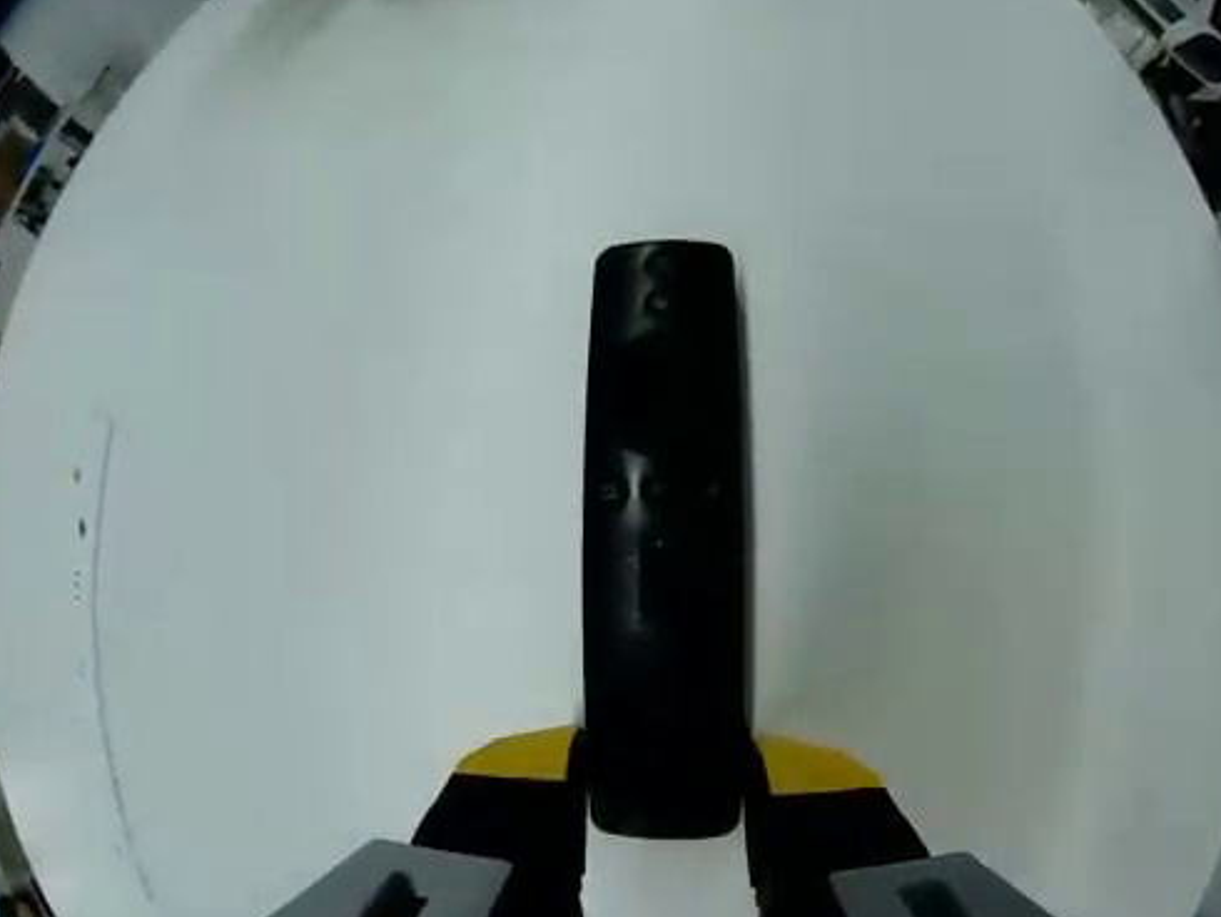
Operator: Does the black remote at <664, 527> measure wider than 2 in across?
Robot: No.
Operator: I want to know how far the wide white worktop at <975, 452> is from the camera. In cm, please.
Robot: The depth of the wide white worktop at <975, 452> is 13.2 cm.
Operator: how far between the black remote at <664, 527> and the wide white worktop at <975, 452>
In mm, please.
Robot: In the real scene, the black remote at <664, 527> and the wide white worktop at <975, 452> are separated by 90 mm, point to point.
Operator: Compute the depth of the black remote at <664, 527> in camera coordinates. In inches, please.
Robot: In camera coordinates, the black remote at <664, 527> has a depth of 4.6 in.
